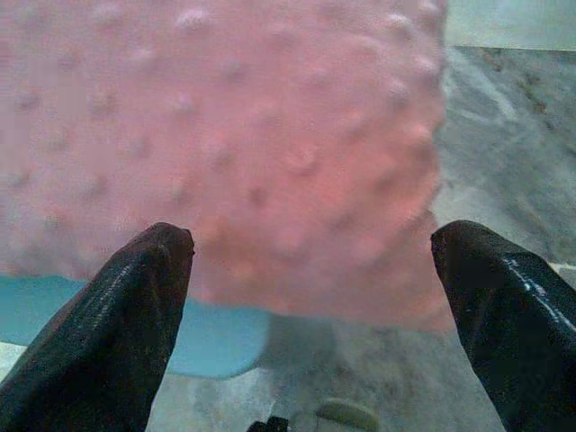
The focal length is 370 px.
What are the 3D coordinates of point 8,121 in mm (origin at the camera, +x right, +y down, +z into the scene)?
(-96, -32, 123)

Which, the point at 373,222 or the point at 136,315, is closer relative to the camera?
the point at 136,315

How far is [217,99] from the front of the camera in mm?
117

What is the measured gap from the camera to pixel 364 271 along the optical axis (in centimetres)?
11.7

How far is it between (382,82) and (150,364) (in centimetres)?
10.5

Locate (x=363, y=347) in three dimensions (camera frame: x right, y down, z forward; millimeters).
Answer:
(91, 164, 441)

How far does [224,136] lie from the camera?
4.60 inches

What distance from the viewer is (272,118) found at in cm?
11.8

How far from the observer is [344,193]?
0.116 metres

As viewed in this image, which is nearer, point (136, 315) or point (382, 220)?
point (136, 315)

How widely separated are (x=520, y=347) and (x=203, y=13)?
0.124 meters

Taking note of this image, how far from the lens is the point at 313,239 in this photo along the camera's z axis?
4.61 inches

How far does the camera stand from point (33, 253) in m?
0.124

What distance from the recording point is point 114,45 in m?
0.123

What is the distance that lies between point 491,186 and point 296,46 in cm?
45.6

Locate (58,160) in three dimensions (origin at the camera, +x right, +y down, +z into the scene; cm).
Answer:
(-7.9, -1.8, 12.4)

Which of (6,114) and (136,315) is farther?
(6,114)

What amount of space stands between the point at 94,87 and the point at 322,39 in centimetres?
8.2

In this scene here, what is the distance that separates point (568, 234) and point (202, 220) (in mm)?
512

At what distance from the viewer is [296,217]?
11.7 cm

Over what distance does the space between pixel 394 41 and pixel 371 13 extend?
0.013 metres
